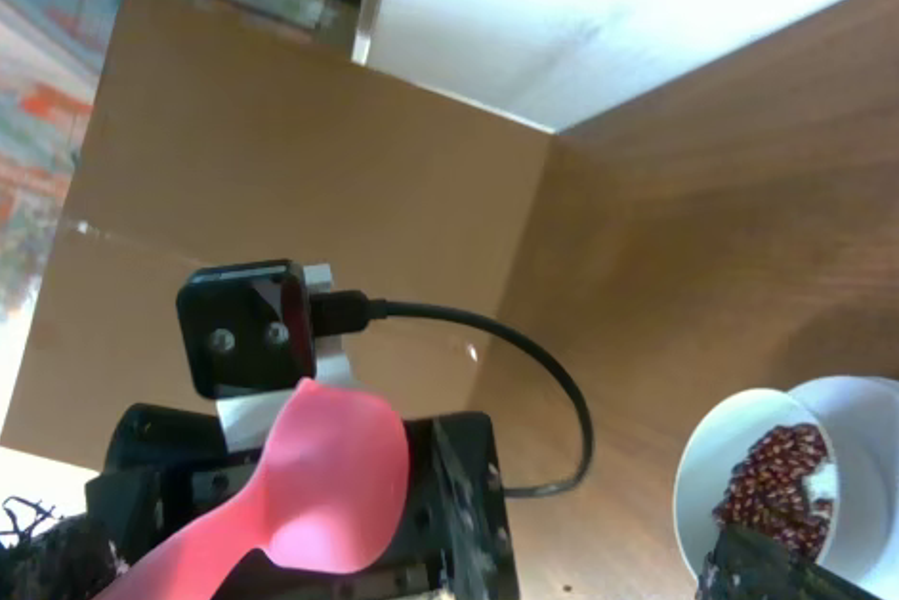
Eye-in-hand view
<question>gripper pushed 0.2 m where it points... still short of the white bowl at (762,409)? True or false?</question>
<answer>true</answer>
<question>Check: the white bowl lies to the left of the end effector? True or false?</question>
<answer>false</answer>
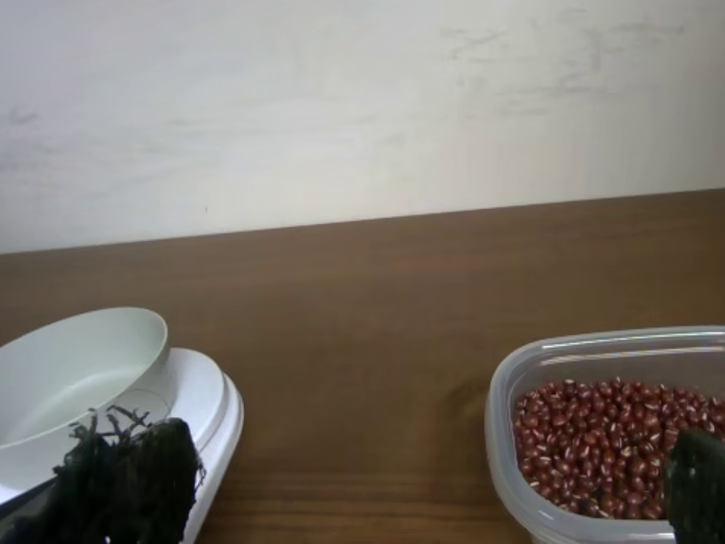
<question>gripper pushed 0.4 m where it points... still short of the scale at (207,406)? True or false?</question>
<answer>false</answer>
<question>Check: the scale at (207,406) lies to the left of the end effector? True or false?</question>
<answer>true</answer>
